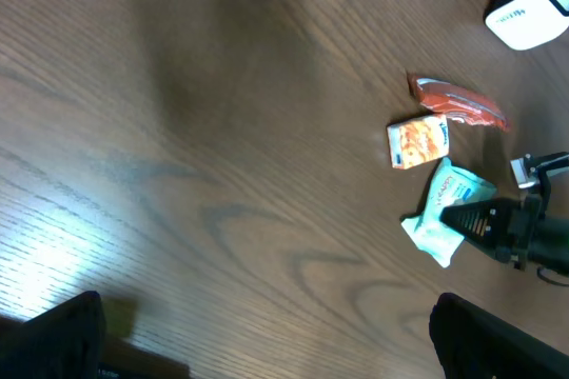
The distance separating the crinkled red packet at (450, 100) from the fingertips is 17.0 in.
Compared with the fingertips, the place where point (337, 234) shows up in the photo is higher.
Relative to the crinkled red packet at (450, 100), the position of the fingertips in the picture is lower.
